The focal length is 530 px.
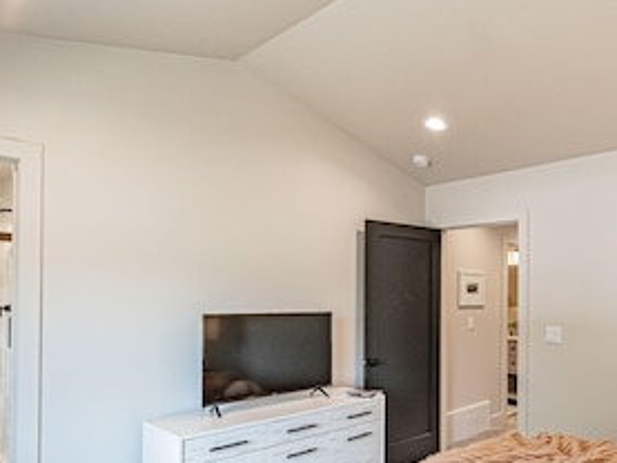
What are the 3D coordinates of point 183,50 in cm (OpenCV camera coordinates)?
(-61, -95, 323)

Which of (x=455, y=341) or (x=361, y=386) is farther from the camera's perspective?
(x=455, y=341)

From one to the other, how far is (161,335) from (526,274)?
2479 millimetres

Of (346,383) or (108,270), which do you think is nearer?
(108,270)

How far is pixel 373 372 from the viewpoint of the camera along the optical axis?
3.88m

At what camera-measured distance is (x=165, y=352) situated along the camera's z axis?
122 inches

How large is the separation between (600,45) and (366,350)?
8.12 ft

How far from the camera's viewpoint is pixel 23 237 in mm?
2796

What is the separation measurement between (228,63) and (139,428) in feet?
7.07

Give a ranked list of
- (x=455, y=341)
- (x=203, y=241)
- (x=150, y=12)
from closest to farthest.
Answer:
1. (x=150, y=12)
2. (x=203, y=241)
3. (x=455, y=341)

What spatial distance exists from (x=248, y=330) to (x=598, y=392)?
233 centimetres

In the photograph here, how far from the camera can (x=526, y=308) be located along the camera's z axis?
3647 millimetres

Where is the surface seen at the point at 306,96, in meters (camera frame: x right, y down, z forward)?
(0.04, -0.86, 3.71)

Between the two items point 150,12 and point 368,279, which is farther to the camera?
point 368,279

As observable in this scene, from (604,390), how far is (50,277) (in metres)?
3.27

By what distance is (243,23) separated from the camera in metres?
2.88

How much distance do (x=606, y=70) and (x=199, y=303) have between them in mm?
2587

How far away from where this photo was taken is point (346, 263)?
394 cm

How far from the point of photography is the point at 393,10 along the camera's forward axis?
8.66 feet

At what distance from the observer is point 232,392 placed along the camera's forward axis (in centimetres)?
313

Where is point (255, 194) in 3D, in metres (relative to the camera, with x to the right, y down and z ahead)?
(-0.28, -0.20, 3.54)

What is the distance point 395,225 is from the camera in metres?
4.08

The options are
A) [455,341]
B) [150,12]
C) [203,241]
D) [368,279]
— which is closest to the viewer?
[150,12]
